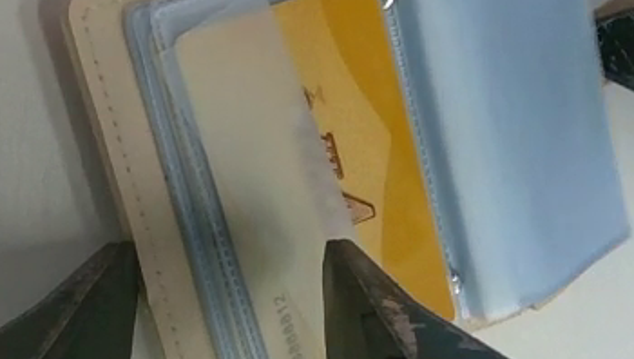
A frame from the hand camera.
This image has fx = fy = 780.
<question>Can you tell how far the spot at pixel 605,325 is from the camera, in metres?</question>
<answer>Looks like 0.255 m.</answer>
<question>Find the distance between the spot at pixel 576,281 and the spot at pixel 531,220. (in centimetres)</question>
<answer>That's roughly 5.0 cm.</answer>
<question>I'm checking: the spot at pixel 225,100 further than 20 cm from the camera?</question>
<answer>no</answer>
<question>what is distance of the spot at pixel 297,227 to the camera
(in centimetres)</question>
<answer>Approximately 16.5 cm.</answer>
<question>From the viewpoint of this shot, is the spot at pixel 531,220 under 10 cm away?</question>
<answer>no</answer>
